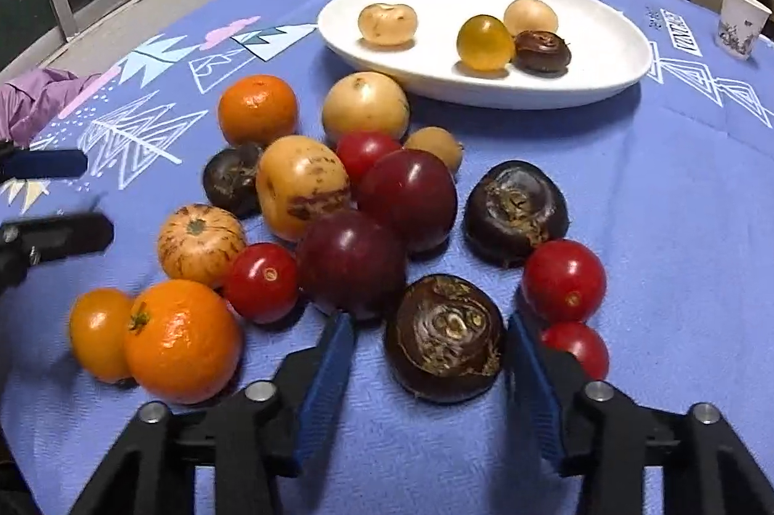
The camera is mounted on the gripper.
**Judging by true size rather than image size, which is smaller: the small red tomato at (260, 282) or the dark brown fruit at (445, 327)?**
small red tomato

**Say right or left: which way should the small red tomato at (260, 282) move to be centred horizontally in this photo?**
right

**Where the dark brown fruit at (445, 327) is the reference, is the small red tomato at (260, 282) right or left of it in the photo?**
left

